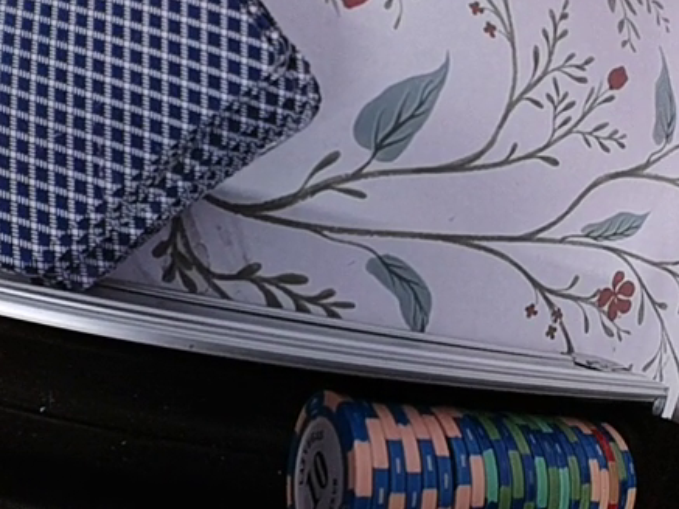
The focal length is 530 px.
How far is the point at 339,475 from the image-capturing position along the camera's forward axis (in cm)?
9.2

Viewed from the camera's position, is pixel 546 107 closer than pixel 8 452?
No

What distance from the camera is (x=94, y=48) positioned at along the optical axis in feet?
0.262

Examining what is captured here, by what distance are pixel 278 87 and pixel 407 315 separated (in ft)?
0.216

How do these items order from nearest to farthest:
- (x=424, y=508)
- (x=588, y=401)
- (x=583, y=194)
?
(x=424, y=508) < (x=588, y=401) < (x=583, y=194)

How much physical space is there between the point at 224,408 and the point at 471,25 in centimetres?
11.2

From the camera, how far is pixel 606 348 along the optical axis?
152mm

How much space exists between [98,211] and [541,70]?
0.381ft

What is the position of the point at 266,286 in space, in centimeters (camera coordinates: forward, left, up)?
(12.0, 1.7, -0.7)

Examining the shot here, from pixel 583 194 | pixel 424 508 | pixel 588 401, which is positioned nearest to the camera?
pixel 424 508

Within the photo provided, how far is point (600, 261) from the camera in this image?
146 millimetres

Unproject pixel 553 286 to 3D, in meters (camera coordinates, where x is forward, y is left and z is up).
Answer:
(0.142, -0.061, -0.009)

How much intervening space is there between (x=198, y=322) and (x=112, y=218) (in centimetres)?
2.4

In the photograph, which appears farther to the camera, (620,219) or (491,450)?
(620,219)

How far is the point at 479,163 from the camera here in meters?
0.131

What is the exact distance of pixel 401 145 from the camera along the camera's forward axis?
0.125 meters

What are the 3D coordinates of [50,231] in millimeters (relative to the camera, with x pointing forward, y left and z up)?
(83, 50, 4)

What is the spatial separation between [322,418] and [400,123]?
7.0 centimetres

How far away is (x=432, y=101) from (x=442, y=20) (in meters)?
0.022

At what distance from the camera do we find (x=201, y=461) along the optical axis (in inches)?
4.46

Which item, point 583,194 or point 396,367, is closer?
point 396,367

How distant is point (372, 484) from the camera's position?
0.088 metres

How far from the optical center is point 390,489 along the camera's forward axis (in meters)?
0.088
